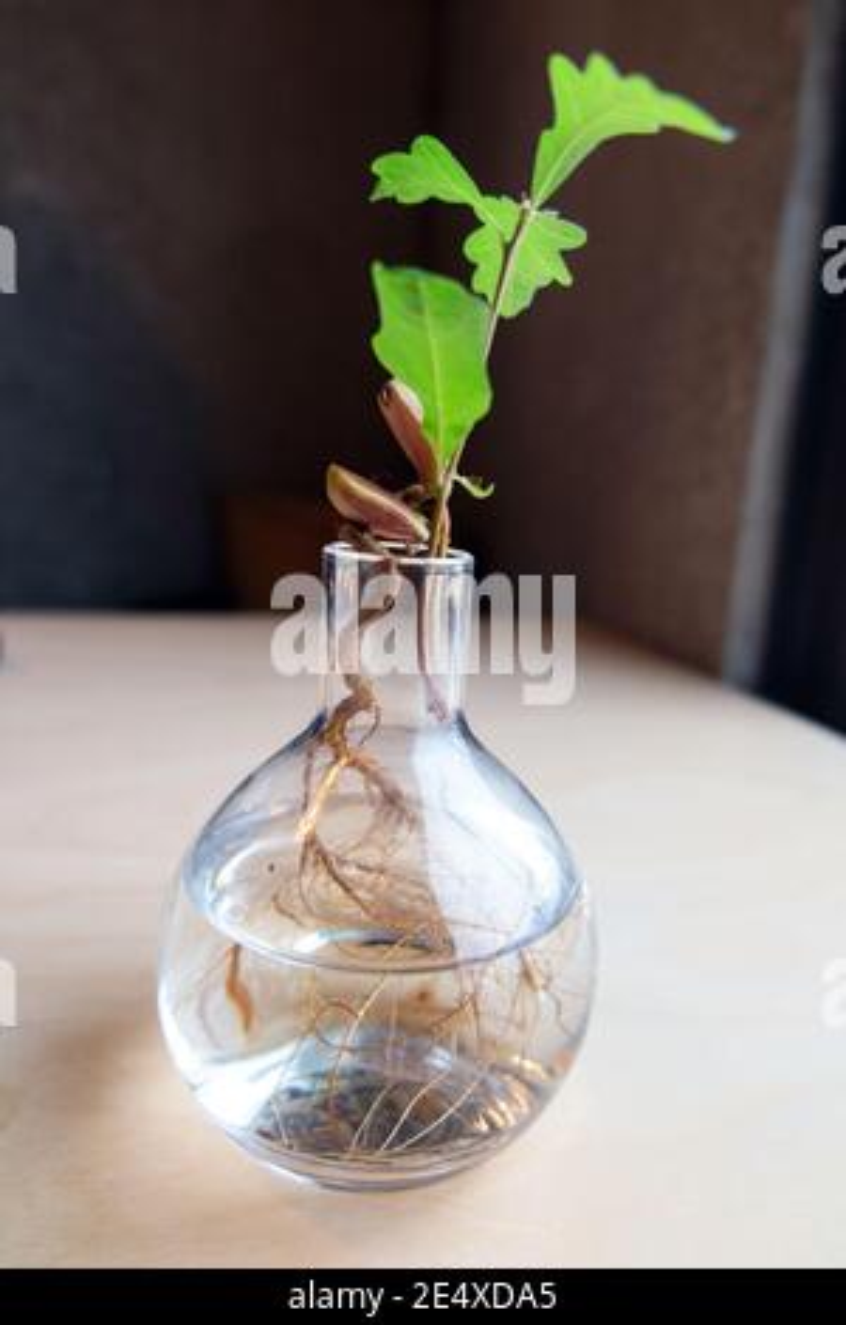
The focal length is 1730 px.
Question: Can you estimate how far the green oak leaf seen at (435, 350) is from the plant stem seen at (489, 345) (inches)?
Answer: ~0.4 in

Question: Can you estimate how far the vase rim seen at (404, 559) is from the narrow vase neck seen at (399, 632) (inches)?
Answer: ~0.7 in

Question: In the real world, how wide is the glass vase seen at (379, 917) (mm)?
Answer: ~84 mm

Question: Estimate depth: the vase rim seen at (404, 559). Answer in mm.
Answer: ~336 mm

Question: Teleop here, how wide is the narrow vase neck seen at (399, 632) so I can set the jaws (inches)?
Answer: ~1.1 in

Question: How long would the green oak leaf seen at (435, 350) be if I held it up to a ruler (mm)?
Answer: ~33 mm

